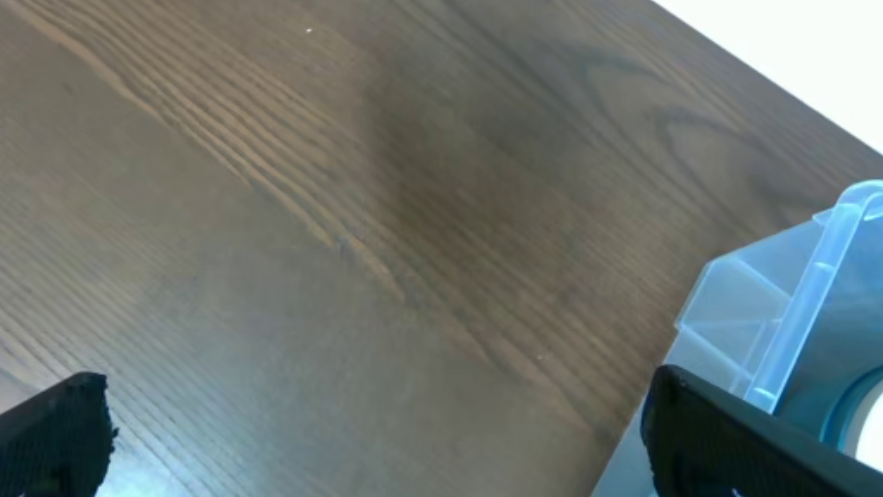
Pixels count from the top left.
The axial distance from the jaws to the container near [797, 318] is 159 mm.
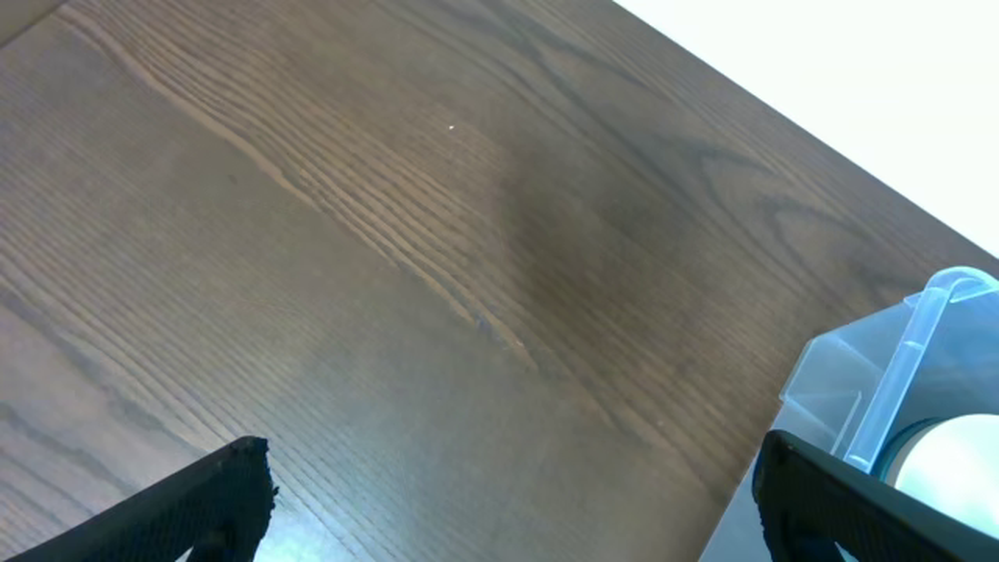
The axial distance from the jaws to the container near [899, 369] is 168 mm.
